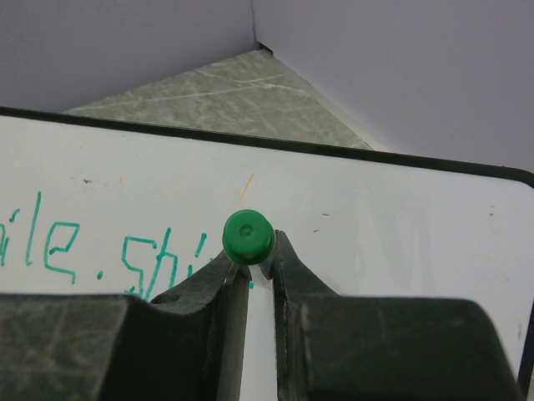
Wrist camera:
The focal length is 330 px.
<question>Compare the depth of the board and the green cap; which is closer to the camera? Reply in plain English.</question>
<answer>Of the board and the green cap, nearest the camera position is the green cap.</answer>
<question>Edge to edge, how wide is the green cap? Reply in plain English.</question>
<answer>Measured across, the green cap comes to 14 mm.</answer>
